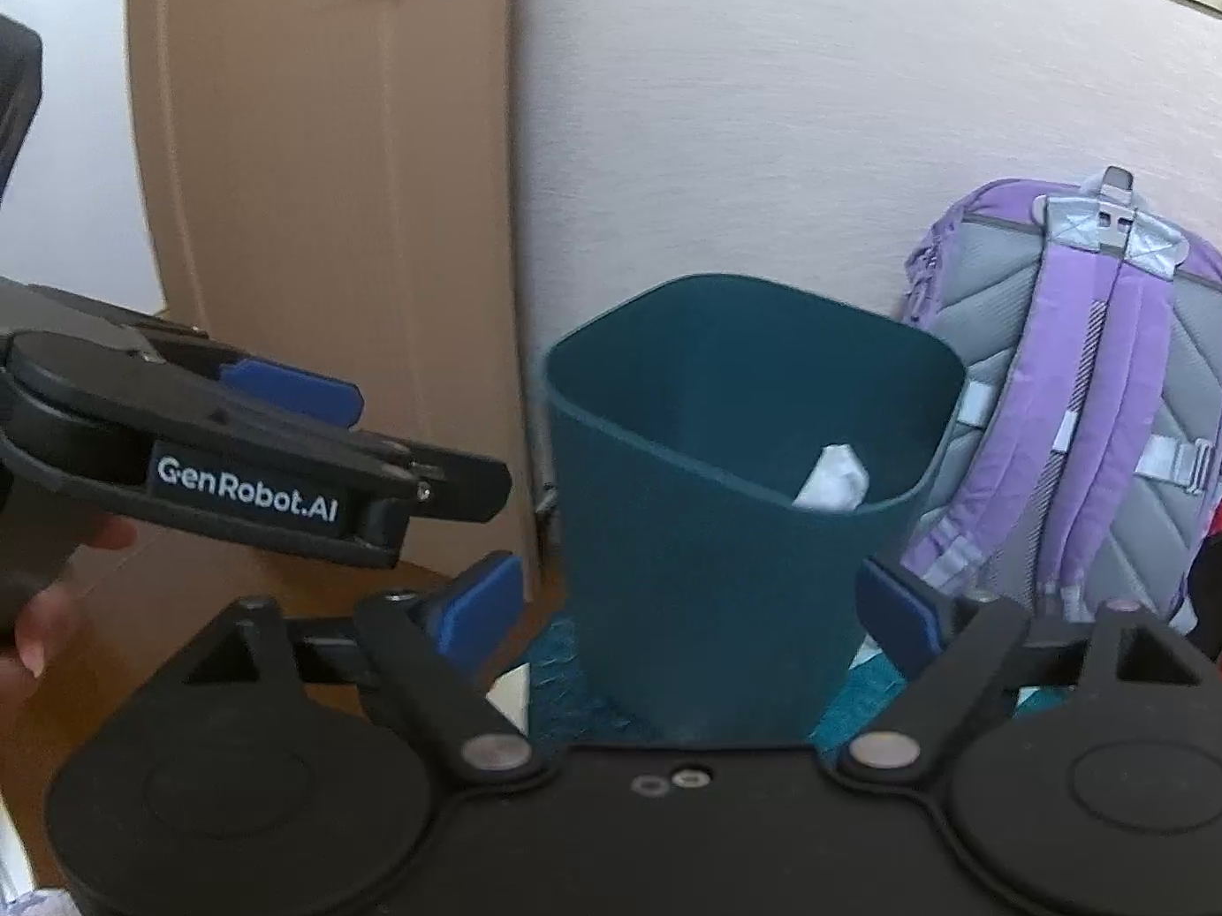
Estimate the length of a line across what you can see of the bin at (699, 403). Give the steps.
Actual size ~ 33.9 cm
Edge pixels: (646, 720), (782, 285)
Apparent size = sqrt((782 - 646)**2 + (720 - 285)**2) = 456 px
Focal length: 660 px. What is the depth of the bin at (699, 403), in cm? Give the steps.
Distance from the camera = focal length * actual size / apparent size = 660 * 33.9 / 456 = 49.1 cm
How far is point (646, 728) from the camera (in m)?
0.472
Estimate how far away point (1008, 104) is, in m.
0.537
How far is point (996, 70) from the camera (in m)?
0.526
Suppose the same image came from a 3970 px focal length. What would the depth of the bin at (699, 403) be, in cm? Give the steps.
Distance from the camera = focal length * actual size / apparent size = 3970 * 33.9 / 456 = 295.1 cm
